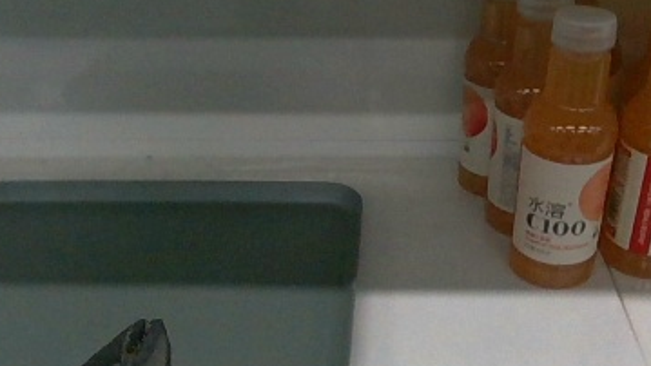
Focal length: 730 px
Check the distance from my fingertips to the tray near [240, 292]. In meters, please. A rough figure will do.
approx. 0.44 meters
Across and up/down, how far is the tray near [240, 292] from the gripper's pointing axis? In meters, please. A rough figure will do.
left: 0.12 meters, down: 0.26 meters
